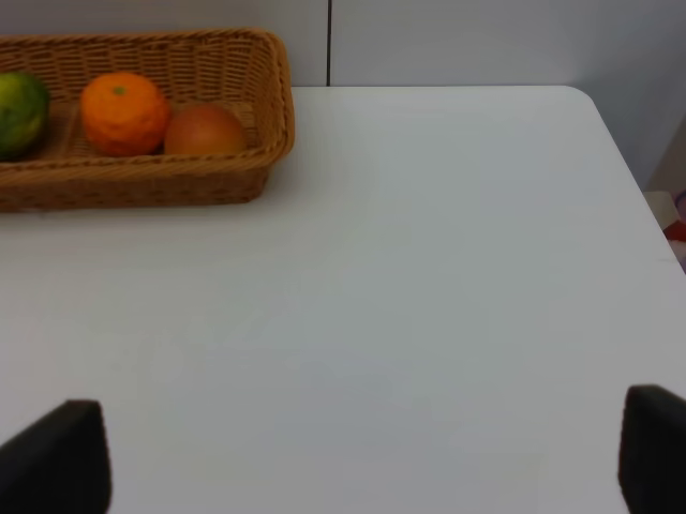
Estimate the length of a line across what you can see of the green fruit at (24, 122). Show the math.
Real size: about 6.3 cm
Opposite edges: (24, 73), (24, 151)
Size in pixels = 151 - 73 = 78 px
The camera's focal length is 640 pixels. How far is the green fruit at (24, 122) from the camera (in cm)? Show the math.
Depth = focal length * real size / size in pixels = 640 * 6.3 / 78 = 51.7 cm
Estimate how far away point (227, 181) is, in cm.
50.4
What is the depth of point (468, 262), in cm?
50.0
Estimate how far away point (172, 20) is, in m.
0.601
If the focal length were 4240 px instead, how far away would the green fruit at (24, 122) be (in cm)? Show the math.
Depth = focal length * real size / size in pixels = 4240 * 6.3 / 78 = 342.5 cm
